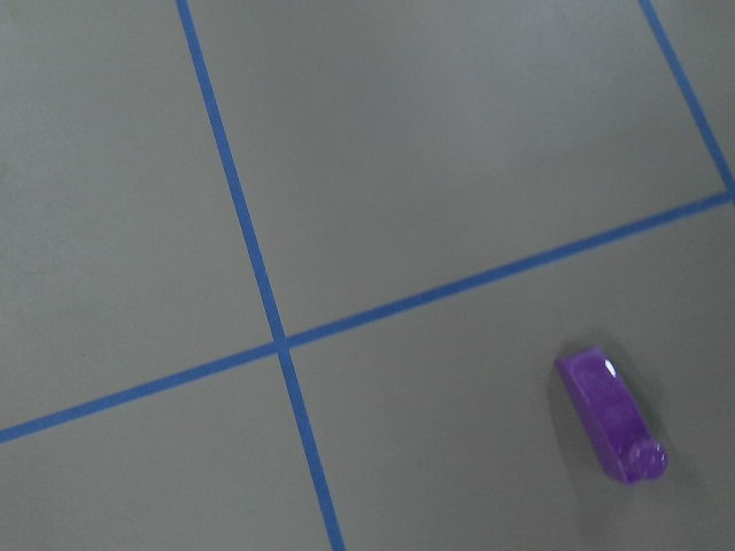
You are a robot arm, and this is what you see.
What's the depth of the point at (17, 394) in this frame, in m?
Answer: Roughly 0.437 m.
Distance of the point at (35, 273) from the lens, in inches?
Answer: That's 17.9 in.
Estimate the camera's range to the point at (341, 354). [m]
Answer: It's about 0.436 m away.
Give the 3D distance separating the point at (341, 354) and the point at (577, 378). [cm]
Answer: It comes to 18.3 cm.
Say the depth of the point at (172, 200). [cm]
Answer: Approximately 46.4 cm.
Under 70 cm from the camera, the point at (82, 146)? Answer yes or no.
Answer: Yes
